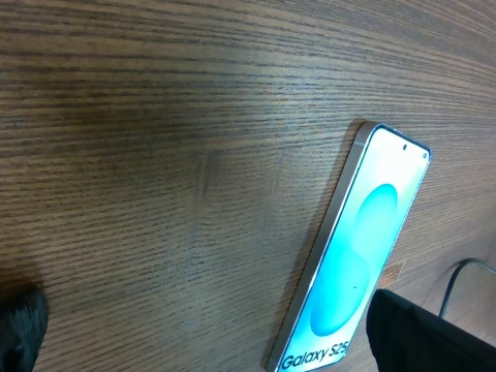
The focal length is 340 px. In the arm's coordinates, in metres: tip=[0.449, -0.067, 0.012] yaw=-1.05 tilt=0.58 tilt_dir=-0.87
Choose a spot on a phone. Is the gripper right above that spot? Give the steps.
Phone: at (388, 161)
Going straight down, the gripper lands at: (162, 257)
Gap right in the picture ≈ 0.122 m
Gap up in the picture ≈ 0.019 m
Picture right, in the arm's axes = (cos(yaw), sin(yaw)) = (cos(-1.05), sin(-1.05)) = (0.498, -0.867)
Picture up, in the arm's axes = (-sin(yaw), cos(yaw)) = (0.867, 0.498)
Move = gap right · picture right + gap up · picture up = 0.122 · (0.498, -0.867) + 0.019 · (0.867, 0.498) = (0.077, -0.096) m
New position = tip + move = (0.449, -0.067) + (0.077, -0.096) = (0.526, -0.163) m
Length of the move = √(0.077² + (-0.096)²) = 0.123 m
Lined up (within 0.02 m)? 0.123 ≥ 0.02, so no
